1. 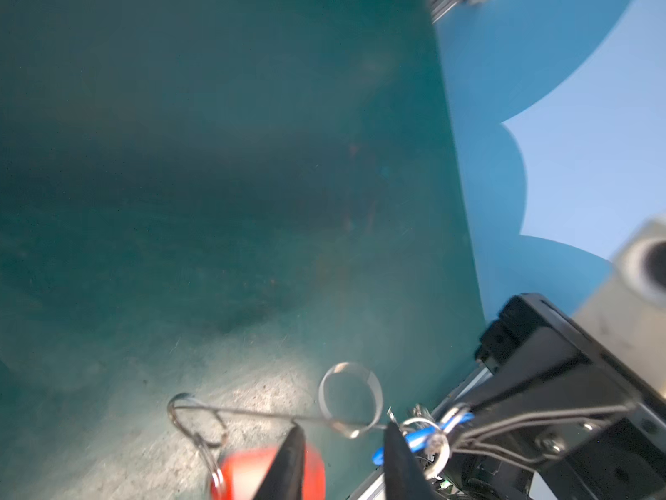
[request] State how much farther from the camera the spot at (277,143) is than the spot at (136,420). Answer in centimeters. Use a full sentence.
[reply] The range offset of the spot at (277,143) beyond the spot at (136,420) is 11.2 centimeters.
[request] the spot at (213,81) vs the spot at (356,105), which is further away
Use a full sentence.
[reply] Of the spot at (213,81) and the spot at (356,105), the more remote from the camera is the spot at (356,105).
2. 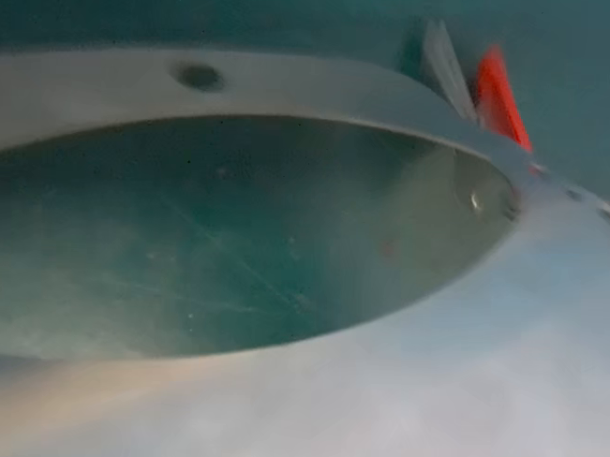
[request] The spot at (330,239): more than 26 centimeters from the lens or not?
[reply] no
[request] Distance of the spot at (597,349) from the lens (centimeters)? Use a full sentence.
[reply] The spot at (597,349) has a depth from the camera of 10.6 centimeters.
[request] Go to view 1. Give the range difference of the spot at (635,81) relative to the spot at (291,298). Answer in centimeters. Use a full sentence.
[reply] Depth-wise, the spot at (635,81) exceeds the spot at (291,298) by 9.4 centimeters.
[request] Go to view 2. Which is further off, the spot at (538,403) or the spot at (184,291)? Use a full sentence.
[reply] As for the spot at (538,403) and the spot at (184,291), the farther away is the spot at (184,291).
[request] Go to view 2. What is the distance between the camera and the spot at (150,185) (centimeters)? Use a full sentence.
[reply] From the lens, the spot at (150,185) is about 14.7 centimeters away.
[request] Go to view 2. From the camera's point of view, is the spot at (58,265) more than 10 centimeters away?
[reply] yes
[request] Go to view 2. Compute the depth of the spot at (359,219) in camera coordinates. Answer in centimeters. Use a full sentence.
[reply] Relative to the camera, the spot at (359,219) sits at a depth of 17.5 centimeters.
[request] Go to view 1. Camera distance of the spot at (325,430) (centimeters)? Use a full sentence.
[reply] Along the camera's viewing axis, the spot at (325,430) is 33.2 centimeters out.
